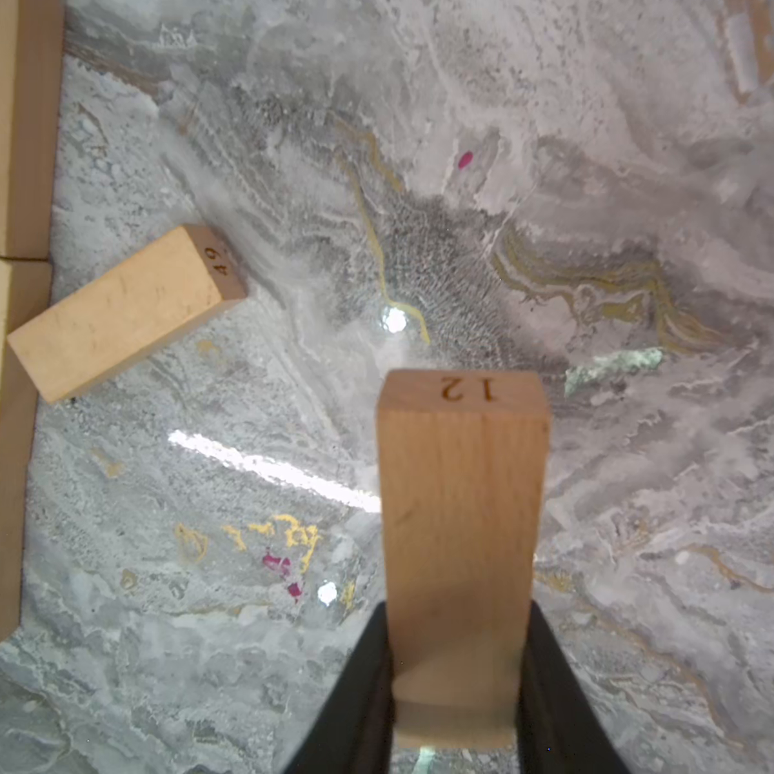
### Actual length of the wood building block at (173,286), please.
About 7.7 centimeters

